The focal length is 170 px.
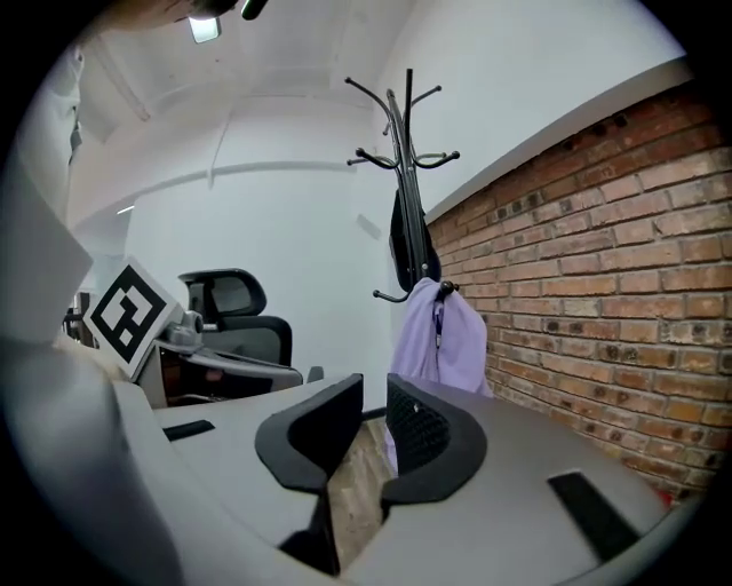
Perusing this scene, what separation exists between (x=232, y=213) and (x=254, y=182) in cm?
30.2

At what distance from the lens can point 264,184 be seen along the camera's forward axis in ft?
3.599

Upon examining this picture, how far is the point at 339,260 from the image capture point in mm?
1229

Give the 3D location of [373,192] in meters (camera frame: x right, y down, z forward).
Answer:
(0.013, -0.753, 1.213)

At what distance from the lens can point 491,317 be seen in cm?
61.4

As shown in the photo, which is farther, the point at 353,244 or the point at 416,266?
the point at 353,244

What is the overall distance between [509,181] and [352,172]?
122.4 cm

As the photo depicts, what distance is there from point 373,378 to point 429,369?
1.133 meters

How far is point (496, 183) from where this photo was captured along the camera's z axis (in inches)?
20.05

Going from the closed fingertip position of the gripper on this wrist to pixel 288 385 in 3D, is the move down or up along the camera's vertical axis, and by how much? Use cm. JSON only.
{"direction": "down", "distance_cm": 3.0}

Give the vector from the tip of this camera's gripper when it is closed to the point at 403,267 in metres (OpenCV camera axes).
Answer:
(0.081, -0.110, 0.293)

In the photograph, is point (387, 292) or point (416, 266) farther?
point (387, 292)

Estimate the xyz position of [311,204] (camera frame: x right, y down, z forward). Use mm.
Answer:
(-458, -664, 1195)

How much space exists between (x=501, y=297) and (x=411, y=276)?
44.4cm

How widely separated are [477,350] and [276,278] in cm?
121.3

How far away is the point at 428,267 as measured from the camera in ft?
1.199

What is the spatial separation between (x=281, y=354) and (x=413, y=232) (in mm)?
544

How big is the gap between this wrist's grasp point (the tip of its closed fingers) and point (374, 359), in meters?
1.227

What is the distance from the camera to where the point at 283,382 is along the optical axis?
0.428ft

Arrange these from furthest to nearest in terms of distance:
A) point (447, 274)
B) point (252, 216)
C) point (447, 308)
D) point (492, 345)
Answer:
point (252, 216) → point (447, 274) → point (492, 345) → point (447, 308)

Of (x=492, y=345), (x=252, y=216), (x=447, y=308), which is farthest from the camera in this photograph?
(x=252, y=216)

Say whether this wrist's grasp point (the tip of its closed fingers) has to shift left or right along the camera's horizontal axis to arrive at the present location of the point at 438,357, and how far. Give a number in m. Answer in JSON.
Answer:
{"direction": "right", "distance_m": 0.113}

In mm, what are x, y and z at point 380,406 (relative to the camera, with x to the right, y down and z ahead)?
(69, 934, 1242)

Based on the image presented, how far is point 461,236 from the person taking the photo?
2.450 ft

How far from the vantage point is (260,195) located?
3.569 ft

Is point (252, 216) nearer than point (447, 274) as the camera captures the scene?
No

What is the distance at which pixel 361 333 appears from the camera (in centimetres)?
123.4
